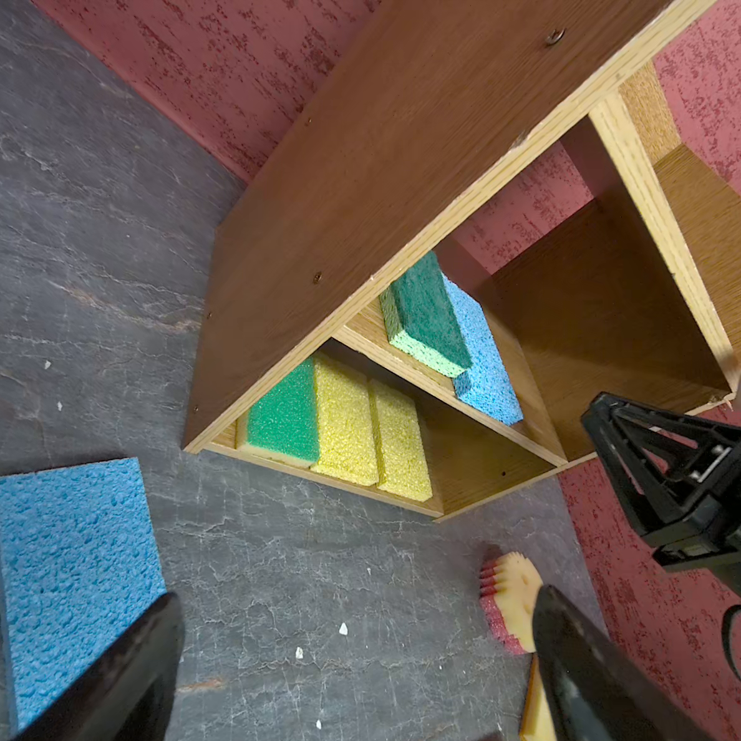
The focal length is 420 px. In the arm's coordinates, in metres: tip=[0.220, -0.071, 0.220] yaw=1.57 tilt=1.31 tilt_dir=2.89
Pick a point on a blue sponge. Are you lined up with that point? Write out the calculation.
Blue sponge: at (69, 521)
Where the gripper would land if lowered straight down: (52, 717)
Error right in the image ≈ -0.030 m (as if seen from straight overhead; perspective puts the point's pixel right of the landing spot)
Error up in the image ≈ 0.081 m
Image right, in the arm's axes = (cos(yaw), sin(yaw)) = (cos(1.57), sin(1.57)) = (0.001, 1.000)
Image up, in the arm's axes = (-sin(yaw), cos(yaw)) = (-1.000, 0.001)
Move = error right × image right + error up × image up = -0.030 × (0.001, 1.000) + 0.081 × (-1.000, 0.001) = (-0.081, -0.030) m
Goal = tip + move = (0.220, -0.071) + (-0.081, -0.030) = (0.139, -0.101) m
Length of the move = √((-0.081)² + (-0.030)²) = 0.086 m
Lined up (within 0.02 m)? 0.086 ≥ 0.02, so no
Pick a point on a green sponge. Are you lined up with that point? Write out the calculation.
Green sponge: at (415, 302)
Where the gripper would land if lowered straight down: (52, 717)
Error right in the image ≈ 0.080 m
Error up in the image ≈ 0.195 m
Image right, in the arm's axes = (cos(yaw), sin(yaw)) = (cos(1.57), sin(1.57)) = (0.001, 1.000)
Image up, in the arm's axes = (-sin(yaw), cos(yaw)) = (-1.000, 0.001)
Move = error right × image right + error up × image up = 0.080 × (0.001, 1.000) + 0.195 × (-1.000, 0.001) = (-0.195, 0.080) m
Goal = tip + move = (0.220, -0.071) + (-0.195, 0.080) = (0.025, 0.009) m
Length of the move = √((-0.195)² + 0.080²) = 0.211 m
Lined up (within 0.02 m)? 0.211 ≥ 0.02, so no
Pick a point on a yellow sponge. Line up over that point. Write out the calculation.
Yellow sponge: at (393, 411)
Where the gripper would land if lowered straight down: (52, 717)
Error right in the image ≈ 0.232 m
Error up in the image ≈ 0.277 m
Image right, in the arm's axes = (cos(yaw), sin(yaw)) = (cos(1.57), sin(1.57)) = (0.001, 1.000)
Image up, in the arm's axes = (-sin(yaw), cos(yaw)) = (-1.000, 0.001)
Move = error right × image right + error up × image up = 0.232 × (0.001, 1.000) + 0.277 × (-1.000, 0.001) = (-0.277, 0.232) m
Goal = tip + move = (0.220, -0.071) + (-0.277, 0.232) = (-0.057, 0.161) m
Length of the move = √((-0.277)² + 0.232²) = 0.361 m
Lined up already (within 0.02 m)? 0.361 ≥ 0.02, so no
